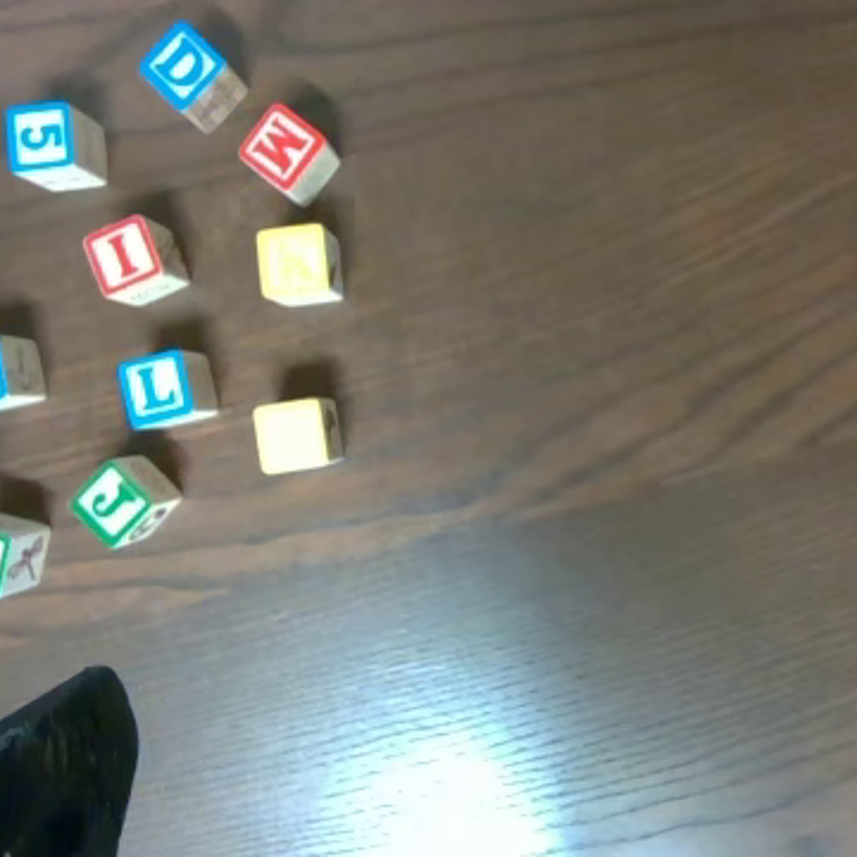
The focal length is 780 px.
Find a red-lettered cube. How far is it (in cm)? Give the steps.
Pixel: (129, 248)
Edge pixels: (120, 223), (151, 300)
Span in pixels = sqrt((151 - 120)**2 + (300 - 223)**2) = 83 px
Physical span ~ 3.7 cm
Depth = focal length * physical span / span in pixels = 780 * 3.7 / 83 = 34.8 cm
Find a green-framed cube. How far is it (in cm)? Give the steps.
Pixel: (129, 498)
Edge pixels: (95, 532), (157, 469)
Span in pixels = sqrt((157 - 95)**2 + (532 - 469)**2) = 88 px
Physical span ~ 3.8 cm
Depth = focal length * physical span / span in pixels = 780 * 3.8 / 88 = 33.7 cm
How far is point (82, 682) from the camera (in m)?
0.089
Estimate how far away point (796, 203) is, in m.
0.367
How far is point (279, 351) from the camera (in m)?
0.377
